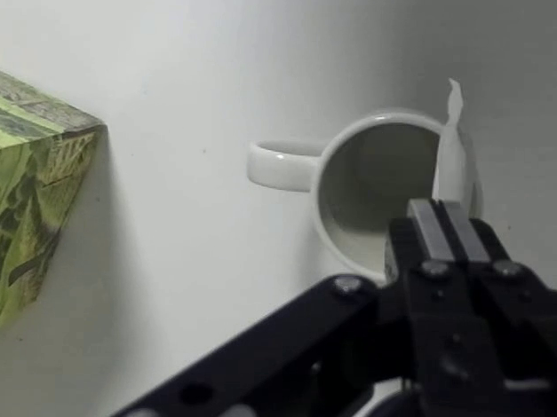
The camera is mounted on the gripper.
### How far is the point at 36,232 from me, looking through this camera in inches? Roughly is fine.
15

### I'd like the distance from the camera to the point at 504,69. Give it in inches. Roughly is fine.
13

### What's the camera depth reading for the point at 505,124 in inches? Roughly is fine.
13

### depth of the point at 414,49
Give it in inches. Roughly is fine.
13

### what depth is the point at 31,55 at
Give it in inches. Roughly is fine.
15

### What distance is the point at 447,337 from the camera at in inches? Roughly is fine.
4

